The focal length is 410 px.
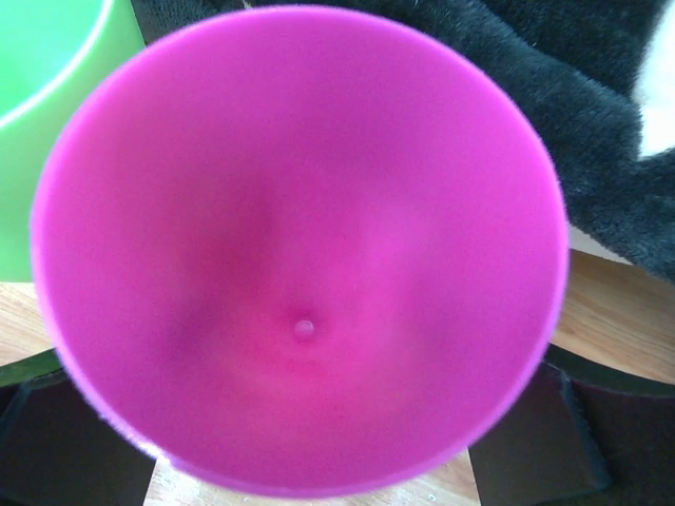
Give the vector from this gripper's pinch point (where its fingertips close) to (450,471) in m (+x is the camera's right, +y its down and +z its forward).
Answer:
(0.064, 0.091, 0.053)

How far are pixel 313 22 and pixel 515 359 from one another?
6.7 cm

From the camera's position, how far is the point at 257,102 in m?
0.09

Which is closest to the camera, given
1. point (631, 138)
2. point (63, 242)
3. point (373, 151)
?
point (63, 242)

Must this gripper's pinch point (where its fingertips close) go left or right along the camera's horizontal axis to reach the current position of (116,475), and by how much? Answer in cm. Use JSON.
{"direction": "left", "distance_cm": 4.6}

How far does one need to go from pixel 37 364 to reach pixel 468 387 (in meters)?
0.09

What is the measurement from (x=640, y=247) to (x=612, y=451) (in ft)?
0.28

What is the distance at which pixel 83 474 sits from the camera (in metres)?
0.09

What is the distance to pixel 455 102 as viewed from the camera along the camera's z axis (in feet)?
0.24

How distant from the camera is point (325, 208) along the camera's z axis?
0.11 meters

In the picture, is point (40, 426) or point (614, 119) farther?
point (614, 119)

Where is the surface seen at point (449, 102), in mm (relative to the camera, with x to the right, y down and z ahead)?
(21, -26, 73)

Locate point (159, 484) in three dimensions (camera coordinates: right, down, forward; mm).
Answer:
(-81, 109, 189)

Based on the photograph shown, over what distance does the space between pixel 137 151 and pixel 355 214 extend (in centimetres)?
5.3

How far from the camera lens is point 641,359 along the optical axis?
0.23 metres

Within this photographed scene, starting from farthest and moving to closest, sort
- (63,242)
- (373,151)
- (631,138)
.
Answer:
(631,138), (373,151), (63,242)

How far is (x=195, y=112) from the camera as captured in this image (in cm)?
8.4

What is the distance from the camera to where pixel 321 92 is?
8.3 cm

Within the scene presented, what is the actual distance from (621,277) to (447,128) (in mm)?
238

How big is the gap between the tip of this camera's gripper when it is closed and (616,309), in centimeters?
19.9

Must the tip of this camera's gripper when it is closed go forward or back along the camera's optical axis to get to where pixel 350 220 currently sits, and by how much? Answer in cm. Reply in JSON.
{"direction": "back", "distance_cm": 3.9}

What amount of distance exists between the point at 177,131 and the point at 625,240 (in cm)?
12.9

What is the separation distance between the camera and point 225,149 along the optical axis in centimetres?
9.4

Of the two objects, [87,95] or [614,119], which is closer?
[87,95]

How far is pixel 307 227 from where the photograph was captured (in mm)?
118

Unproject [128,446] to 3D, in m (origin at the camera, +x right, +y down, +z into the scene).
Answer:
(-0.053, 0.050, 0.104)
